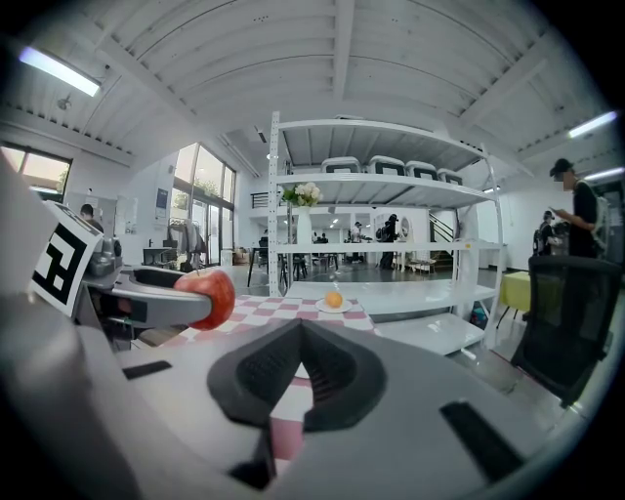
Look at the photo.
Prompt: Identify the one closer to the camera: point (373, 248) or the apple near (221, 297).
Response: the apple near (221, 297)

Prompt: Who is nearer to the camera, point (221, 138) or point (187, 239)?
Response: point (187, 239)

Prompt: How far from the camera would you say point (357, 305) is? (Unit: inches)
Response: 23.5 inches

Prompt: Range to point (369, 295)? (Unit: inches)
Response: 39.9 inches

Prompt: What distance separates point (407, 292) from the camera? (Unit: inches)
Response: 40.4 inches

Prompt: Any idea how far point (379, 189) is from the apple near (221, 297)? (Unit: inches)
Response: 46.1 inches

